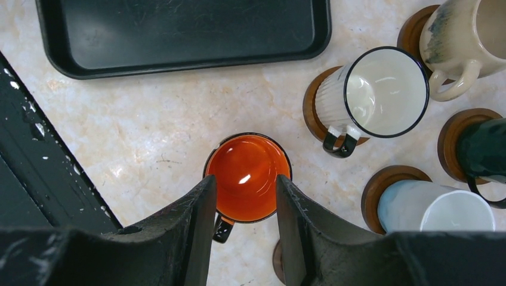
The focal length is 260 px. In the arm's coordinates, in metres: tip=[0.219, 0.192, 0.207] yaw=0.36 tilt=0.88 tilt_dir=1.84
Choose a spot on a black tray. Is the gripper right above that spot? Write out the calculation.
Black tray: pixel (111, 38)
Going straight down, the gripper lands at: (233, 161)
Offset right in the picture ≈ -0.153 m
Offset up in the picture ≈ 0.155 m
Picture right, in the arm's axes = (cos(yaw), sin(yaw)) = (cos(0.36), sin(0.36)) = (0.936, 0.352)
Picture up, in the arm's axes = (-sin(yaw), cos(yaw)) = (-0.352, 0.936)
Move = offset right × picture right + offset up × picture up = -0.153 × (0.936, 0.352) + 0.155 × (-0.352, 0.936) = (-0.198, 0.091) m
New position = tip + move = (0.219, 0.192) + (-0.198, 0.091) = (0.021, 0.283) m
Distance to move = √((-0.198)² + 0.091²) = 0.218 m
Lined up (within 0.02 m)? 0.218 ≥ 0.02, so no
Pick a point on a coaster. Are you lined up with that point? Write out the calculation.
Coaster: pixel (395, 173)
Going straight down, the gripper lands at: (233, 161)
Offset right in the picture ≈ 0.223 m
Offset up in the picture ≈ -0.017 m
Picture right, in the arm's axes = (cos(yaw), sin(yaw)) = (cos(0.36), sin(0.36)) = (0.936, 0.352)
Picture up, in the arm's axes = (-sin(yaw), cos(yaw)) = (-0.352, 0.936)
Move = offset right × picture right + offset up × picture up = 0.223 × (0.936, 0.352) + (-0.017) × (-0.352, 0.936) = (0.215, 0.063) m
New position = tip + move = (0.219, 0.192) + (0.215, 0.063) = (0.434, 0.255) m
Distance to move = √(0.215² + 0.063²) = 0.224 m
Lined up (within 0.02 m)? 0.224 ≥ 0.02, so no
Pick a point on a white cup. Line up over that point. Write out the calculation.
White cup: pixel (371, 100)
Going straight down, the gripper lands at: (233, 161)
Offset right in the picture ≈ 0.186 m
Offset up in the picture ≈ 0.082 m
Picture right, in the arm's axes = (cos(yaw), sin(yaw)) = (cos(0.36), sin(0.36)) = (0.936, 0.352)
Picture up, in the arm's axes = (-sin(yaw), cos(yaw)) = (-0.352, 0.936)
Move = offset right × picture right + offset up × picture up = 0.186 × (0.936, 0.352) + 0.082 × (-0.352, 0.936) = (0.145, 0.142) m
New position = tip + move = (0.219, 0.192) + (0.145, 0.142) = (0.364, 0.334) m
Distance to move = √(0.145² + 0.142²) = 0.203 m
Lined up to begin with (within 0.02 m)? 0.203 ≥ 0.02, so no
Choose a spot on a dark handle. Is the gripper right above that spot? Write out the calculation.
Dark handle: pixel (224, 226)
Going straight down, the gripper lands at: (233, 161)
Offset right in the picture ≈ -0.012 m
Offset up in the picture ≈ -0.062 m
Picture right, in the arm's axes = (cos(yaw), sin(yaw)) = (cos(0.36), sin(0.36)) = (0.936, 0.352)
Picture up, in the arm's axes = (-sin(yaw), cos(yaw)) = (-0.352, 0.936)
Move = offset right × picture right + offset up × picture up = -0.012 × (0.936, 0.352) + (-0.062) × (-0.352, 0.936) = (0.011, -0.062) m
New position = tip + move = (0.219, 0.192) + (0.011, -0.062) = (0.230, 0.130) m
Distance to move = √(0.011² + (-0.062)²) = 0.063 m
Lined up (within 0.02 m)? 0.063 ≥ 0.02, so no
